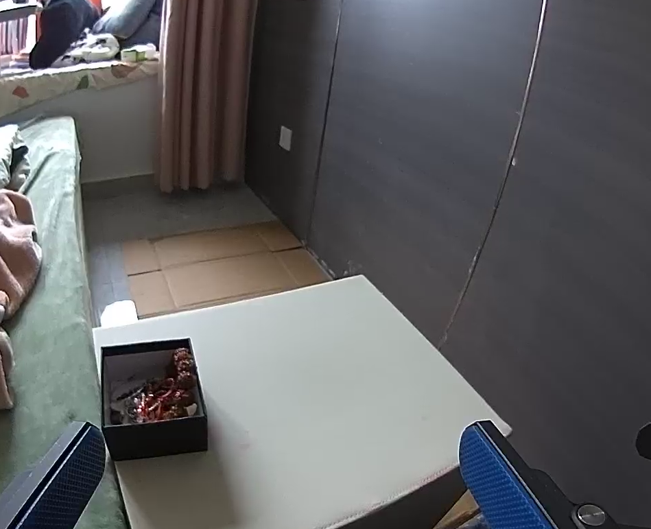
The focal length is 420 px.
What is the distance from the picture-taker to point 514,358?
33.74 inches

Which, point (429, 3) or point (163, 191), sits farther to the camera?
point (163, 191)

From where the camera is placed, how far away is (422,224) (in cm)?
107.3

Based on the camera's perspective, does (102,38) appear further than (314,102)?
Yes

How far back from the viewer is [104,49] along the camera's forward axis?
157.4cm

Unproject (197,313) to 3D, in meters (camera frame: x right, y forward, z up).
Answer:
(-0.181, 0.576, -0.068)

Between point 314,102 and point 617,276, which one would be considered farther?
point 314,102

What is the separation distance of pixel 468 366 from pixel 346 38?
102.2cm

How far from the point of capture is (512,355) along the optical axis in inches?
33.97

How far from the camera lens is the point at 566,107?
2.178 feet

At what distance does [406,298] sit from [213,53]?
1281 mm

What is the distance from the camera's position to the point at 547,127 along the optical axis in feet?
2.33

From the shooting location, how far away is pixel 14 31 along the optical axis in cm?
164.8

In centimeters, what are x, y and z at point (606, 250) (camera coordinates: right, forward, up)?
(51.0, 64.4, 3.6)

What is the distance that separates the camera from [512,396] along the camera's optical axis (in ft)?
2.84

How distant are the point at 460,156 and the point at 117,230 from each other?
1.34 m

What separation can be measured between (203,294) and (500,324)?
904mm
